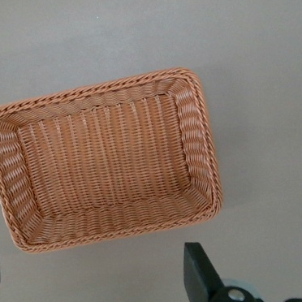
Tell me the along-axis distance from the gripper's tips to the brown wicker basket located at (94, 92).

About 12.5 in.

